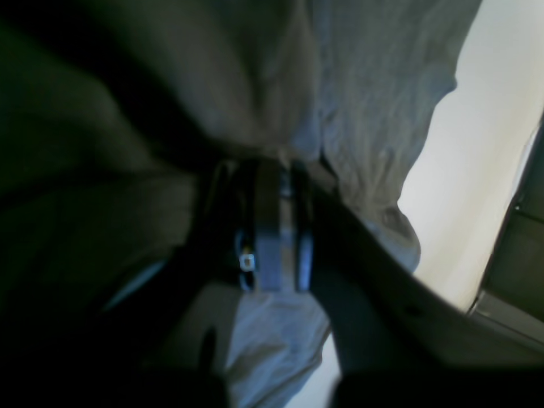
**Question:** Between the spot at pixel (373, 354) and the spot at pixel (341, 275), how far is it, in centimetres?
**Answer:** 1.8 centimetres.

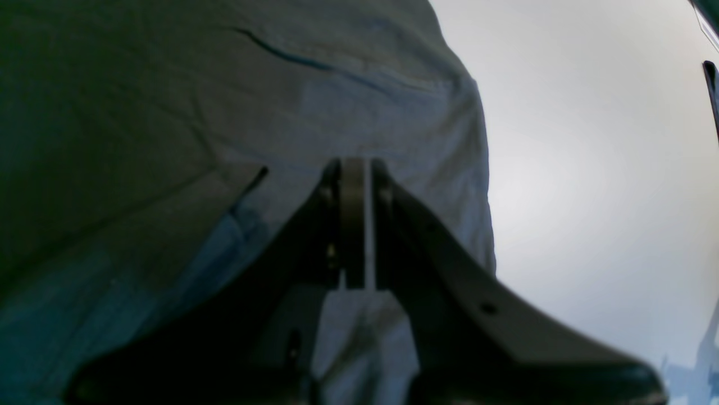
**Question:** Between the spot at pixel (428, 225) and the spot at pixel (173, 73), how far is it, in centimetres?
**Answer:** 12.6 centimetres.

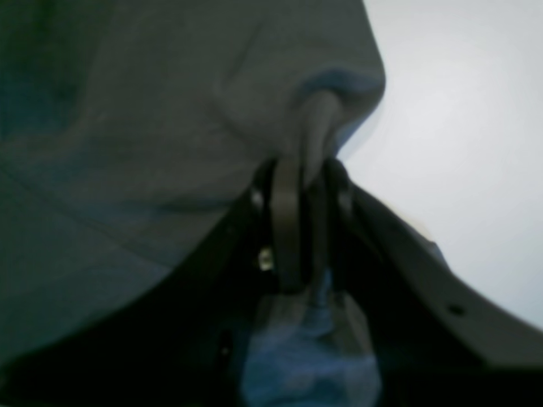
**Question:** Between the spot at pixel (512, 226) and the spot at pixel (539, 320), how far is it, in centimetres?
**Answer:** 3.3 centimetres.

